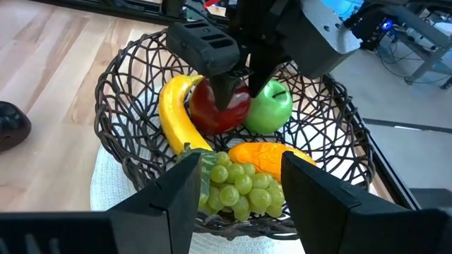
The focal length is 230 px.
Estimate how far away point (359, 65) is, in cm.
262.3
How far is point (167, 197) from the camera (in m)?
0.065
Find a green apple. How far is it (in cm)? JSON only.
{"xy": [270, 108], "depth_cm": 31.0}
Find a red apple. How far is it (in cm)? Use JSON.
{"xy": [214, 122], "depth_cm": 28.1}
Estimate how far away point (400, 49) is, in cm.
307.5
